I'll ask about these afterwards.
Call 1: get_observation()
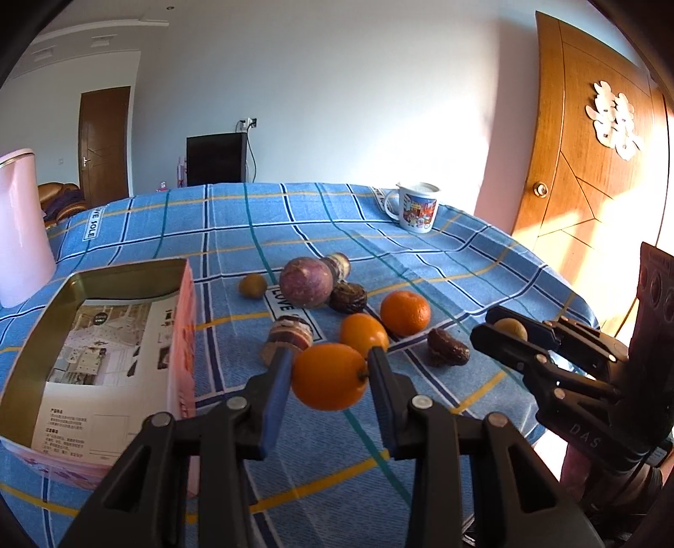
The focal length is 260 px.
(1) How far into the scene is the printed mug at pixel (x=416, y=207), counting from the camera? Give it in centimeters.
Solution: about 49.7cm
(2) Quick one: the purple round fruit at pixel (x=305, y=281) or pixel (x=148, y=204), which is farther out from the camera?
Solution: pixel (x=148, y=204)
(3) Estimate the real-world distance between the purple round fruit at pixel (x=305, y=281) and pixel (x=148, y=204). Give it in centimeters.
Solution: about 37.1cm
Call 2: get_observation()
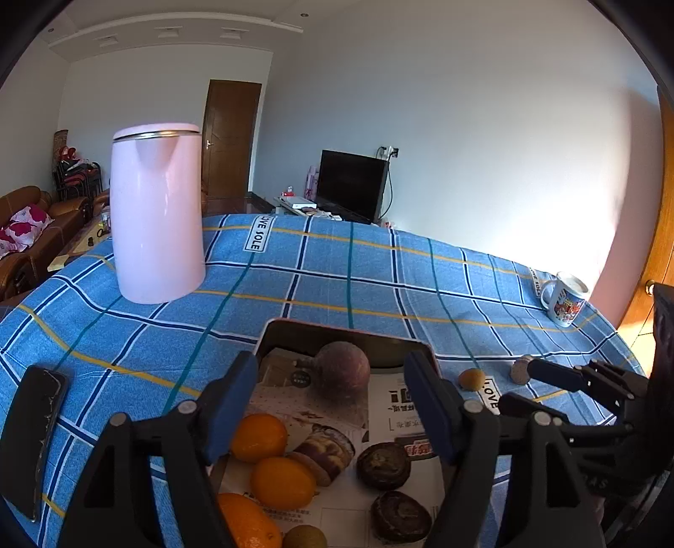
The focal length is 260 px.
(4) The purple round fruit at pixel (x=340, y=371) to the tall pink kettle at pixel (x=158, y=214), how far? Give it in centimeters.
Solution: about 25.1cm
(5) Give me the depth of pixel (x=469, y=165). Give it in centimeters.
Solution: about 122.5cm
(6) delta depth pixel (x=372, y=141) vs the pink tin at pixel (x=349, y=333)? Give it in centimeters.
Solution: about 157.9cm
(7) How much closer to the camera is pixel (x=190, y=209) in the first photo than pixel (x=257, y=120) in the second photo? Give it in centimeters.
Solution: 322.9cm
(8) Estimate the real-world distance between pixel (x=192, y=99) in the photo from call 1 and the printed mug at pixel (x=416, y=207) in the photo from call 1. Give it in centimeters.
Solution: about 246.1cm
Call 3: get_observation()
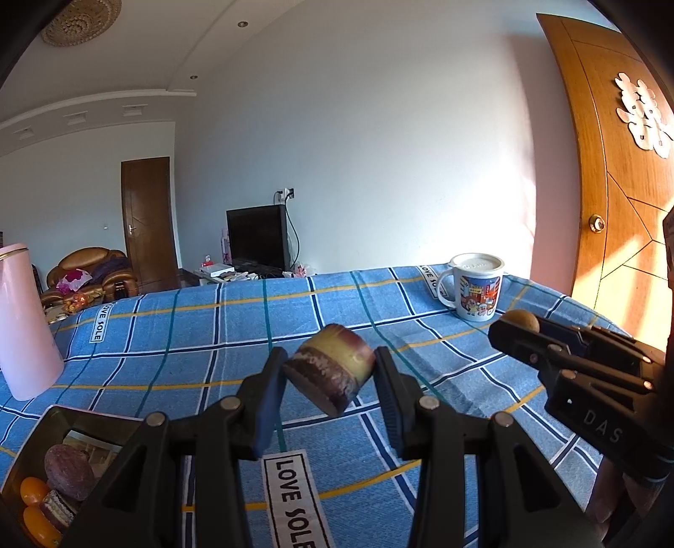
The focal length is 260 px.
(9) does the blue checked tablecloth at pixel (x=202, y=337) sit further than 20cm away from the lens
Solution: yes
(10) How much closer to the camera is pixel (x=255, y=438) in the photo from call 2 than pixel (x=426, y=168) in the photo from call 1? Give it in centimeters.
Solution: 100.1cm
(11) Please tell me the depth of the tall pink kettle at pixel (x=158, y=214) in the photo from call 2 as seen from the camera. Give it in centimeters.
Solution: about 23.3cm
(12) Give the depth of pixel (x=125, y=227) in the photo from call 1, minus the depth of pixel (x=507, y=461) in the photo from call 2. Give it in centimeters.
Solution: 18.4cm
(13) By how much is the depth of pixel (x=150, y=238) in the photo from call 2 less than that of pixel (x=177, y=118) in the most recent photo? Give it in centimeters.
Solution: 284.6cm
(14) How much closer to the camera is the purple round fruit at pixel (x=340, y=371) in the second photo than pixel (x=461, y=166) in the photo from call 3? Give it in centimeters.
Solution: 79.5cm
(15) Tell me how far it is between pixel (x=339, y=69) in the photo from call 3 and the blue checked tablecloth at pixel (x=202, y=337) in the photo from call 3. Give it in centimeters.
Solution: about 161.4cm
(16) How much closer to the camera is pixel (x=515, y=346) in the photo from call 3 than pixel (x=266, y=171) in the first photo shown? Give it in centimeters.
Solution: 150.3cm
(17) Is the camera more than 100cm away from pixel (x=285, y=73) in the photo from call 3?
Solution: yes
